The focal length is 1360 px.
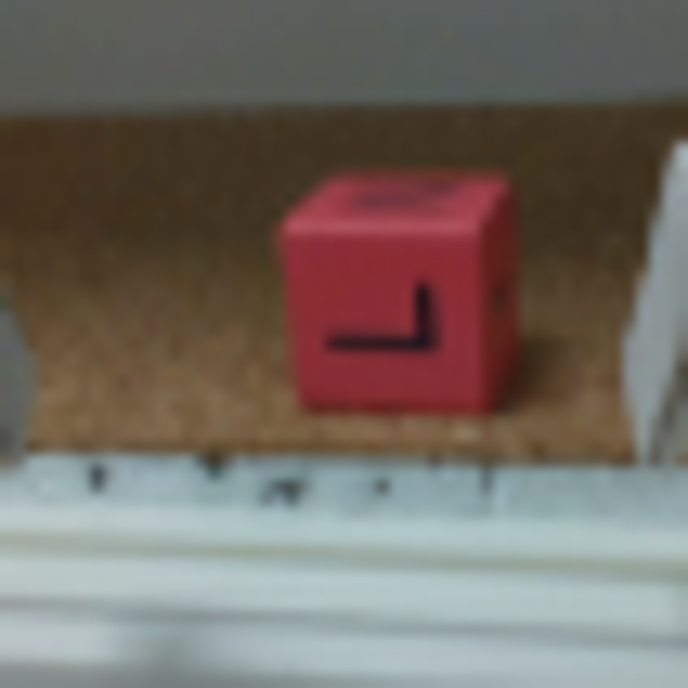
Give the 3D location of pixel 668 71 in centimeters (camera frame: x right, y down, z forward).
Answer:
(12.0, -10.1, 50.6)

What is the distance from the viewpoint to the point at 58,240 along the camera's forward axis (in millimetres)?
362

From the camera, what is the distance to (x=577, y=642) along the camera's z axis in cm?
19.5

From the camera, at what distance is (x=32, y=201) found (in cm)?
40.4

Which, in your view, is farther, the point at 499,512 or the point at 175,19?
the point at 175,19

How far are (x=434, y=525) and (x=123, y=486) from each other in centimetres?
5.7

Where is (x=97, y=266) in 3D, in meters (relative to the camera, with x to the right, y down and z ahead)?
(-0.060, -0.019, 0.338)

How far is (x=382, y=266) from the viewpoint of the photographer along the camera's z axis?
0.235 m

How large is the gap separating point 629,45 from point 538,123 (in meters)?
0.062

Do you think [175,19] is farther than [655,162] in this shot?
Yes

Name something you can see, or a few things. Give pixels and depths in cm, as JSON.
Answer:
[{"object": "pink block", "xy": [395, 305], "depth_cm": 23.6}, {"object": "white ledge", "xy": [344, 577], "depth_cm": 21.5}]

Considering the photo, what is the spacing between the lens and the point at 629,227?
0.344 metres

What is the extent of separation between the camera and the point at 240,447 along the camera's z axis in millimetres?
238

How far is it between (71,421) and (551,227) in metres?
0.150

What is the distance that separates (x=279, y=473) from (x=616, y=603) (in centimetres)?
6.5

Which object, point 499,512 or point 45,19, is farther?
point 45,19

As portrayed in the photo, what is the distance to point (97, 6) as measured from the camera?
53.2 centimetres

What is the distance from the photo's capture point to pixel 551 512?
0.755 feet
